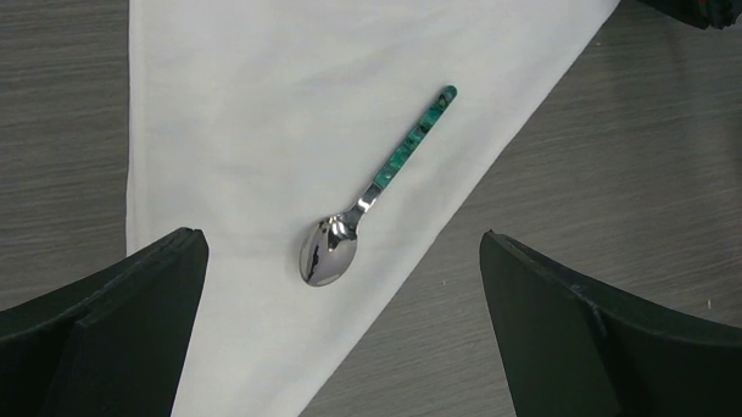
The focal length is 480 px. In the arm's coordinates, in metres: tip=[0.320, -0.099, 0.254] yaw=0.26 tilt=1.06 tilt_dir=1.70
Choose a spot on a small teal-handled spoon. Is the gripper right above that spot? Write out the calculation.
Small teal-handled spoon: pixel (329, 248)
Spot straight below the gripper: (278, 253)
Offset right in the image ≈ 0.040 m
Offset up in the image ≈ 0.005 m
Image right, in the arm's axes = (cos(yaw), sin(yaw)) = (cos(0.26), sin(0.26)) = (0.966, 0.257)
Image up, in the arm's axes = (-sin(yaw), cos(yaw)) = (-0.257, 0.966)
Move = offset right · image right + offset up · image up = 0.040 · (0.966, 0.257) + 0.005 · (-0.257, 0.966) = (0.037, 0.015) m
New position = tip + move = (0.320, -0.099) + (0.037, 0.015) = (0.357, -0.084) m
Distance to move = √(0.037² + 0.015²) = 0.040 m
Lined up (within 0.02 m)? 0.040 ≥ 0.02, so no
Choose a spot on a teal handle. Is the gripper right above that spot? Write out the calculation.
Teal handle: pixel (447, 93)
Spot straight below the gripper: (278, 253)
Offset right in the image ≈ 0.145 m
Offset up in the image ≈ 0.140 m
Image right, in the arm's axes = (cos(yaw), sin(yaw)) = (cos(0.26), sin(0.26)) = (0.966, 0.257)
Image up, in the arm's axes = (-sin(yaw), cos(yaw)) = (-0.257, 0.966)
Move = offset right · image right + offset up · image up = 0.145 · (0.966, 0.257) + 0.140 · (-0.257, 0.966) = (0.104, 0.173) m
New position = tip + move = (0.320, -0.099) + (0.104, 0.173) = (0.424, 0.074) m
Distance to move = √(0.104² + 0.173²) = 0.202 m
Lined up (within 0.02 m)? 0.202 ≥ 0.02, so no
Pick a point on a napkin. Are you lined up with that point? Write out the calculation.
Napkin: pixel (283, 74)
Spot straight below the gripper: (278, 253)
Offset right in the image ≈ 0.001 m
Offset up in the image ≈ 0.147 m
Image right, in the arm's axes = (cos(yaw), sin(yaw)) = (cos(0.26), sin(0.26)) = (0.966, 0.257)
Image up, in the arm's axes = (-sin(yaw), cos(yaw)) = (-0.257, 0.966)
Move = offset right · image right + offset up · image up = 0.001 · (0.966, 0.257) + 0.147 · (-0.257, 0.966) = (-0.037, 0.142) m
New position = tip + move = (0.320, -0.099) + (-0.037, 0.142) = (0.283, 0.043) m
Distance to move = √((-0.037)² + 0.142²) = 0.147 m
Lined up (within 0.02 m)? 0.147 ≥ 0.02, so no
